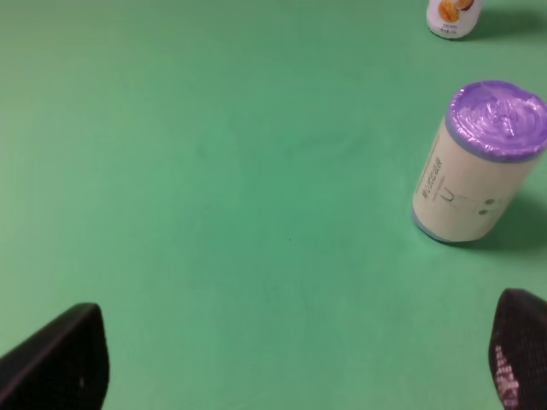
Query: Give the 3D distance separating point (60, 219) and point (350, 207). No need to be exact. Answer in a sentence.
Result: As the crow flies, point (60, 219) to point (350, 207) is 21 centimetres.
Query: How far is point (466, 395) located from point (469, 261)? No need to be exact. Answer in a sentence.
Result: Point (466, 395) and point (469, 261) are 9 centimetres apart.
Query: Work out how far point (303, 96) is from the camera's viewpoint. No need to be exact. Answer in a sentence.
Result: From the lens, point (303, 96) is about 44 centimetres away.
